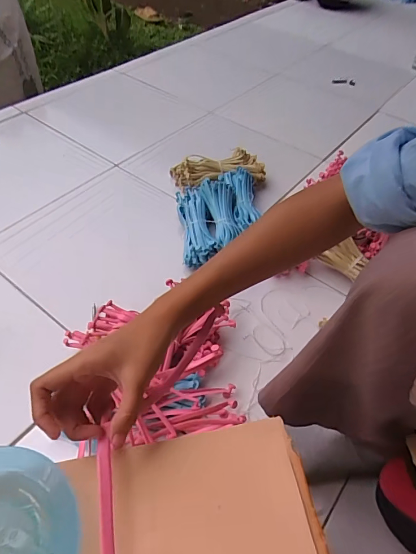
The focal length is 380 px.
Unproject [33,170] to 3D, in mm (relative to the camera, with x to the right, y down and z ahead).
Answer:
(-469, -287, 1015)

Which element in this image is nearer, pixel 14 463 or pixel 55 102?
pixel 14 463

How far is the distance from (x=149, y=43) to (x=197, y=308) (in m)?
2.456

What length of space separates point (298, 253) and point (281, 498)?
0.682 ft

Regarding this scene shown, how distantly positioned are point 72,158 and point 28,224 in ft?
0.863

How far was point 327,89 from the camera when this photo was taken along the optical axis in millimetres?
1282

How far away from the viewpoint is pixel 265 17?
167.1 cm

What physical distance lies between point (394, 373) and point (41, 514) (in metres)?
0.301

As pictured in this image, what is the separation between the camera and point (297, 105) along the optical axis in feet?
4.067

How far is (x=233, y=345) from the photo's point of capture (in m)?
0.653

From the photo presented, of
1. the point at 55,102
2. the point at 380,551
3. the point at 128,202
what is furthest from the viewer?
the point at 55,102

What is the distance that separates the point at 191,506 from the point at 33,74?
148.3 cm

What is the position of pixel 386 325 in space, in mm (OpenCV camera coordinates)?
(141, 38, 298)

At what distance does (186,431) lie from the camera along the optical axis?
546 millimetres

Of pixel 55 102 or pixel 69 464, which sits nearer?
pixel 69 464

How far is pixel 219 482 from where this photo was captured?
304mm

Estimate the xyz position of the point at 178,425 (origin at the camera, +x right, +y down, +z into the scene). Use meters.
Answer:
(-0.042, 0.214, 0.544)

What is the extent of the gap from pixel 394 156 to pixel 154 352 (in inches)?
9.47

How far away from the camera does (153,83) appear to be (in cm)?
125.2

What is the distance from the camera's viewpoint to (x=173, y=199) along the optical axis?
92.2 centimetres

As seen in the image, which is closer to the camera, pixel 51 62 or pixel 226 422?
pixel 226 422

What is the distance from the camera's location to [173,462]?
310mm

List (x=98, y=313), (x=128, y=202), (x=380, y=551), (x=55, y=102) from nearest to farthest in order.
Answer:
(x=380, y=551)
(x=98, y=313)
(x=128, y=202)
(x=55, y=102)
